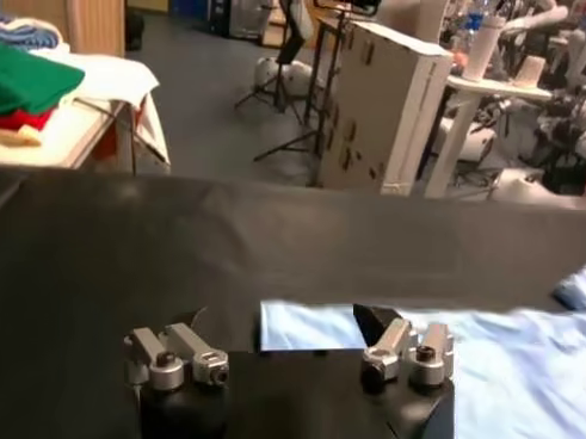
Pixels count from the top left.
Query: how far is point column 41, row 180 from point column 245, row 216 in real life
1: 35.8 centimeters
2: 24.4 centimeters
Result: 2: 24.4 centimeters
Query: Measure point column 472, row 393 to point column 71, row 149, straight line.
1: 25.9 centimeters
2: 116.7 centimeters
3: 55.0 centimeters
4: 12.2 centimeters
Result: 3: 55.0 centimeters
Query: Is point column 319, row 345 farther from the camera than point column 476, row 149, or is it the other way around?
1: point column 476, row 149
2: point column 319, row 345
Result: 1: point column 476, row 149
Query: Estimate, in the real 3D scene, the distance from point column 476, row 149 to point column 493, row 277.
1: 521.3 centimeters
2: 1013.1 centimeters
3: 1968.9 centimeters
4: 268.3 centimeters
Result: 4: 268.3 centimeters
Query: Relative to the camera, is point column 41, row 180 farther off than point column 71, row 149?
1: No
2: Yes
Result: 1: No
